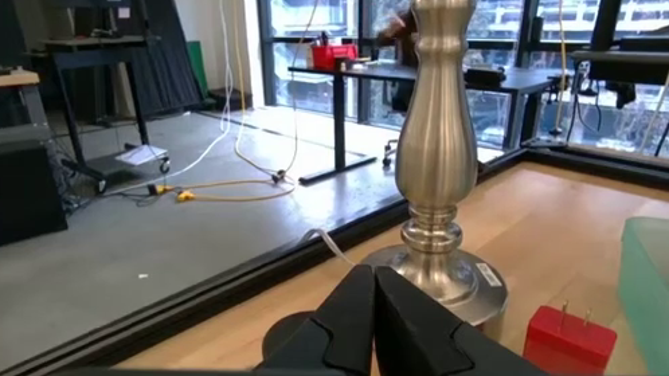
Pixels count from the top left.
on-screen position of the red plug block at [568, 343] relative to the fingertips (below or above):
below
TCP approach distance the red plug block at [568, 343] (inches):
5
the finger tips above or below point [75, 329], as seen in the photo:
above
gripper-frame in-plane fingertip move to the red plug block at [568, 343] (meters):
right 0.14; down 0.11
